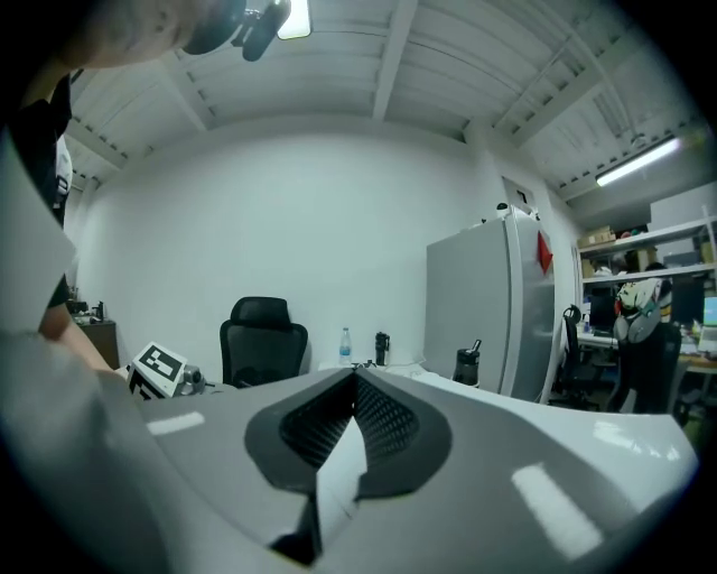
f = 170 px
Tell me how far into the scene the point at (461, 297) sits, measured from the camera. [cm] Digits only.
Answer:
71.9
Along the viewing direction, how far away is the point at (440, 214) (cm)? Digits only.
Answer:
113.1
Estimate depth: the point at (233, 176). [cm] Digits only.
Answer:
99.5
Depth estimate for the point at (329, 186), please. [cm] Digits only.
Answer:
106.2
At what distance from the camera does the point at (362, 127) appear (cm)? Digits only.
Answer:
112.8
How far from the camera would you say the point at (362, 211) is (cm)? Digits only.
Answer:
107.2
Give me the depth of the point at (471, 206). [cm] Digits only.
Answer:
117.0
